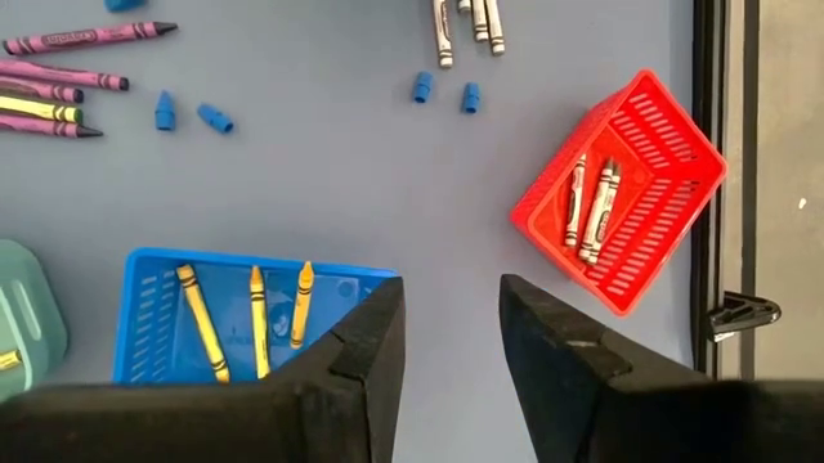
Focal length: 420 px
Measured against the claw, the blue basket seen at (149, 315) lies left.
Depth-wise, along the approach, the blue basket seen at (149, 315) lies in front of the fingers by 11.4cm.
